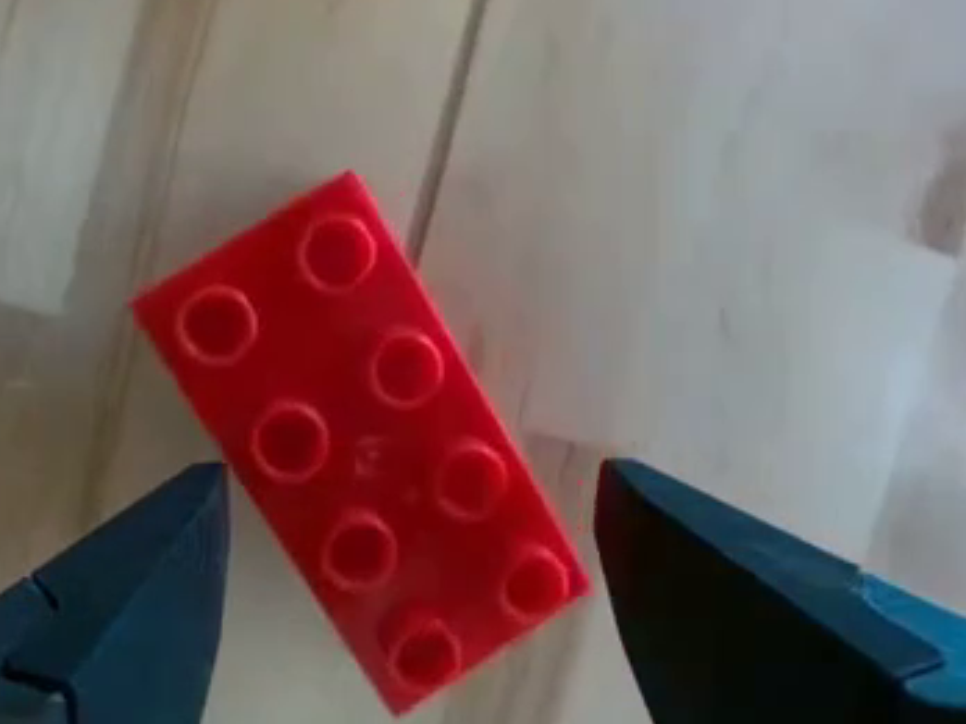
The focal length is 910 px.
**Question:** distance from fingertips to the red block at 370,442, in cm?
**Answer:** 1.2

